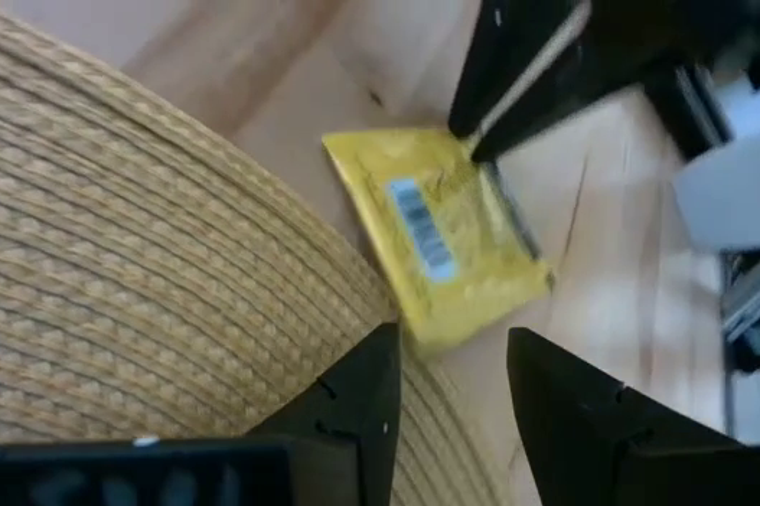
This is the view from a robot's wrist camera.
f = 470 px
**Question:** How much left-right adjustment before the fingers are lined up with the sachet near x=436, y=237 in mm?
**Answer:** left by 5

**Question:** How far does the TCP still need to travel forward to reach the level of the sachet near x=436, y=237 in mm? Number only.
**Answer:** 37

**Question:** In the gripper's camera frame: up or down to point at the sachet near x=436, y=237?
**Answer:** up

